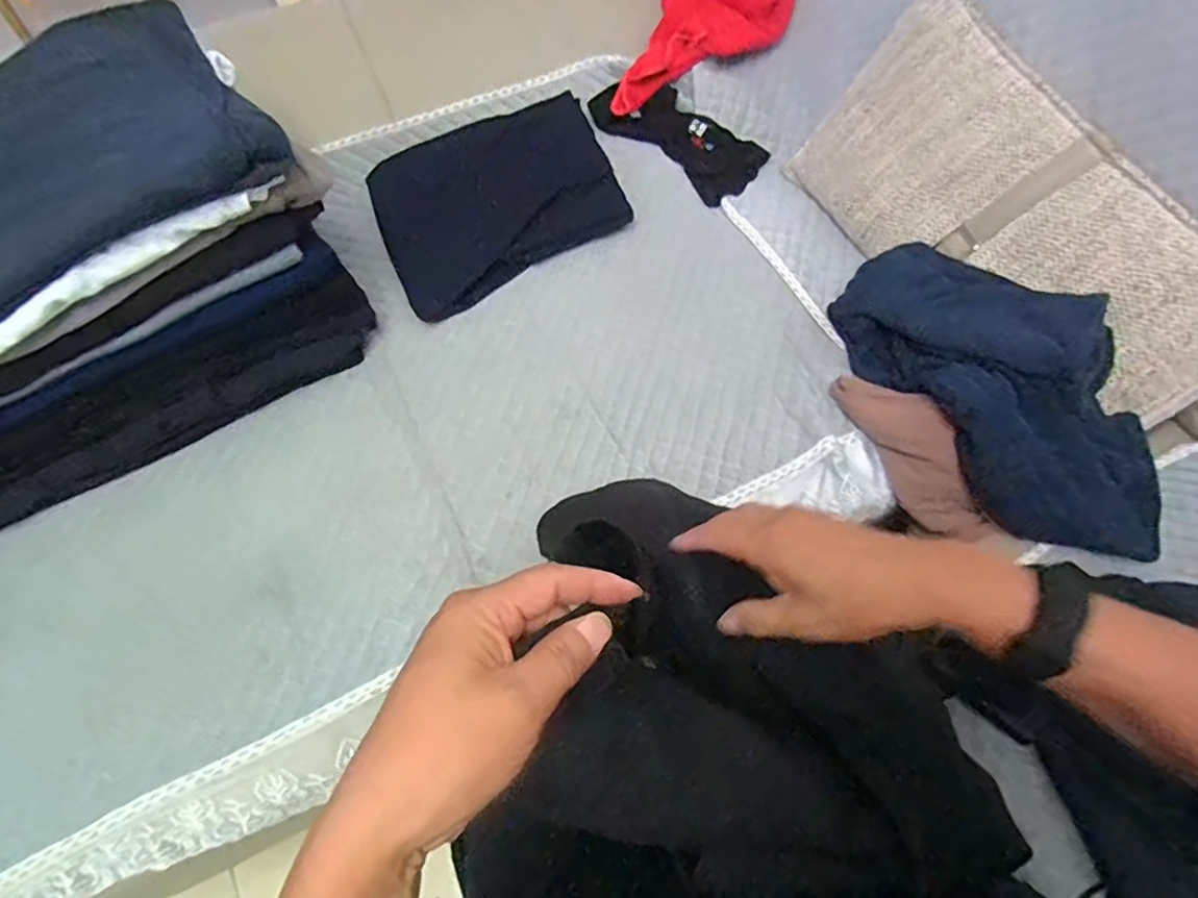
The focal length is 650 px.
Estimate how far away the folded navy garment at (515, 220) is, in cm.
98.0
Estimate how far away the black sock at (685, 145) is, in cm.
108.6
